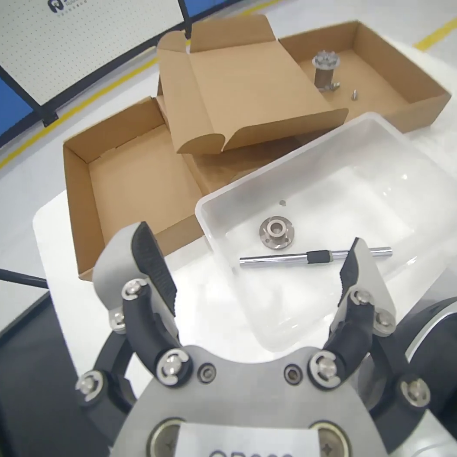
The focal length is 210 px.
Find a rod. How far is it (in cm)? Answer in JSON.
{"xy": [325, 256], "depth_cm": 30.6}
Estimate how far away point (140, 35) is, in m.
1.53
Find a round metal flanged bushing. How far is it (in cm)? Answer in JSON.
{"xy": [277, 231], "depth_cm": 34.0}
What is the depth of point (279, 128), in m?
0.28
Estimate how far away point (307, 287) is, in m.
0.31
